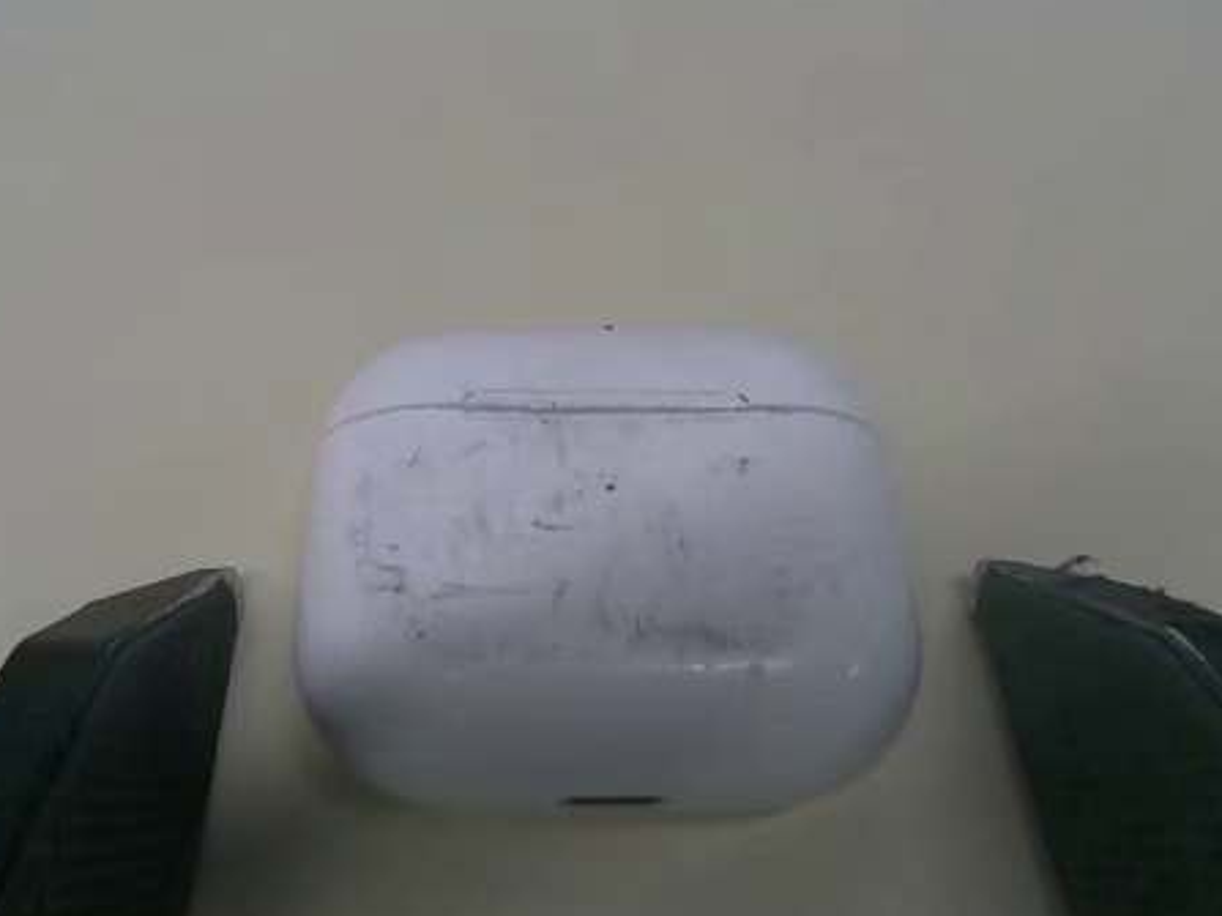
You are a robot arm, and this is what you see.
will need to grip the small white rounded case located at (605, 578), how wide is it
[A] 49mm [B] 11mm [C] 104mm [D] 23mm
A
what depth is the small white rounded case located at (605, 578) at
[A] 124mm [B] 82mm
B
